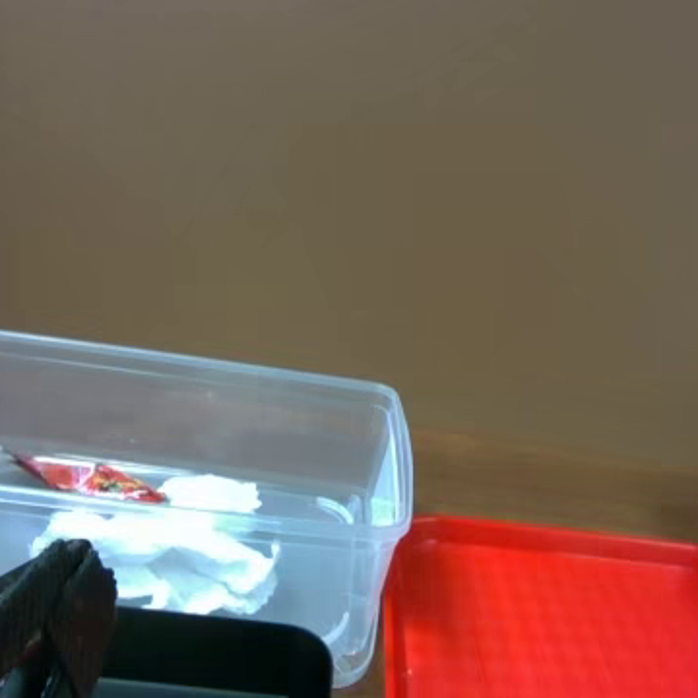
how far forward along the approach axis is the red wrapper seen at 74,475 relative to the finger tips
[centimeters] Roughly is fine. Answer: ~28 cm
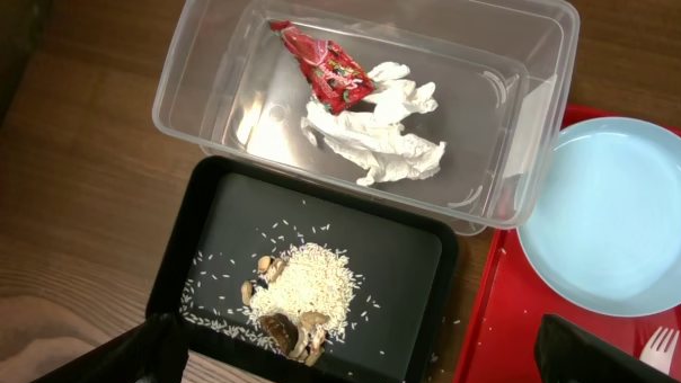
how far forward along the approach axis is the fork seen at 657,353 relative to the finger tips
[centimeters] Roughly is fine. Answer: ~17 cm
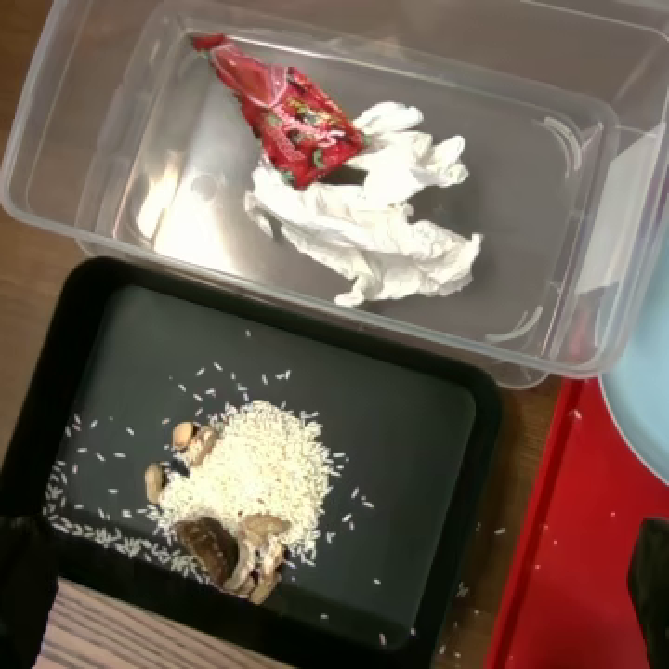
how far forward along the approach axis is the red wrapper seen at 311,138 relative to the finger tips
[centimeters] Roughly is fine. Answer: ~31 cm
